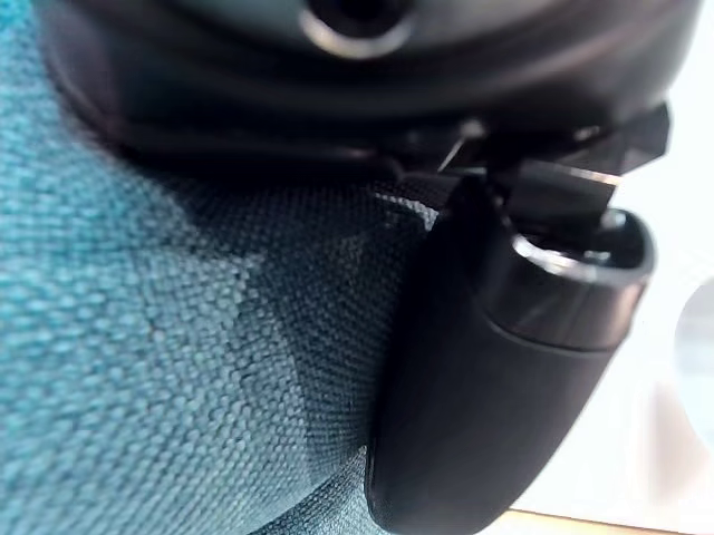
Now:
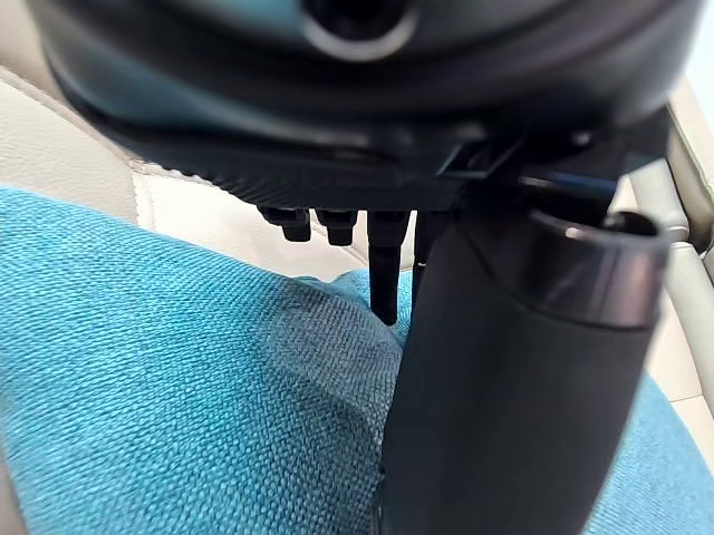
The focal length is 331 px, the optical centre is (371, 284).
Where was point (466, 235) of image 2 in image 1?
on the gripper
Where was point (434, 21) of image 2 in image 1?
on the gripper
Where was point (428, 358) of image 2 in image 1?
on the gripper
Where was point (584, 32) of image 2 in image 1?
on the gripper
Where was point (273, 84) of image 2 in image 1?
on the gripper
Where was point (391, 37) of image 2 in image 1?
on the gripper
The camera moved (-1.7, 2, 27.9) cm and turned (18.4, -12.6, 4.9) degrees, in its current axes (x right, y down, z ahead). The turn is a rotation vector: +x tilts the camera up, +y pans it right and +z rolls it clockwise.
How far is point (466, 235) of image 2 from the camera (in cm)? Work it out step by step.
In image 1: it moves with the camera, so can't triangulate
Depth ≈ 6.1 cm
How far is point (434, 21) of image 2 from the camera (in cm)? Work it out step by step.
In image 1: it moves with the camera, so can't triangulate
Depth ≈ 3.8 cm
